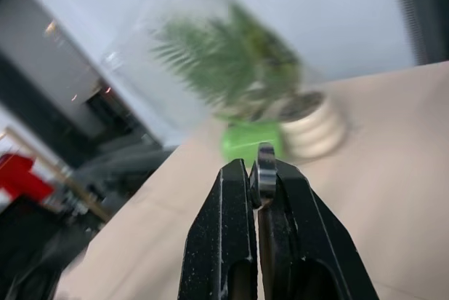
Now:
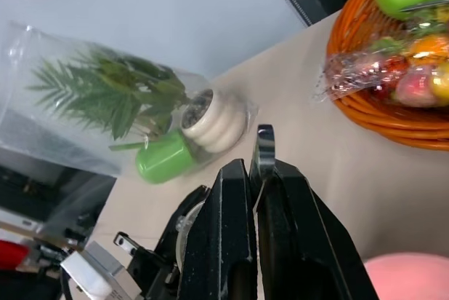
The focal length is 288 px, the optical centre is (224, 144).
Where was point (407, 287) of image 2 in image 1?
out of view
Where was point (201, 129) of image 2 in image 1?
[299, 128]
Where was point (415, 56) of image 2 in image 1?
out of view
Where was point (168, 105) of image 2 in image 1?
[277, 92]
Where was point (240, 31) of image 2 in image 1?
[347, 50]
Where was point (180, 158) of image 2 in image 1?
hidden
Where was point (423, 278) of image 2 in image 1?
out of view
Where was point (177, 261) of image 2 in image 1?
hidden
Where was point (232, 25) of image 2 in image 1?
[341, 41]
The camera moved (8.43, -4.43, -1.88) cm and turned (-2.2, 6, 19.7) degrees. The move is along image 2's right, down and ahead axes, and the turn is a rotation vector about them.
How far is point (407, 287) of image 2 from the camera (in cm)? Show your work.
Match in image 1: out of view, so can't triangulate
Depth: about 19.5 cm
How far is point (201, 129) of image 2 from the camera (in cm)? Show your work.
Match in image 1: (299, 128)
Lens distortion: small
Without the rotation = (299, 128) rotated by (2.2, -6, -19.7) degrees = (257, 99)
Disparity in x = 257 - 201 = 56 px
Pixels from centre = 257 - 224 = 33 px
Depth = (focal length * move right - pixels from centre * move ahead) / disparity = (288 * 8.43 - 33 * (-1.88)) / 56 = (2427.84 - (-62.04)) / 56 = 2489.88 / 56 = 44.5 cm
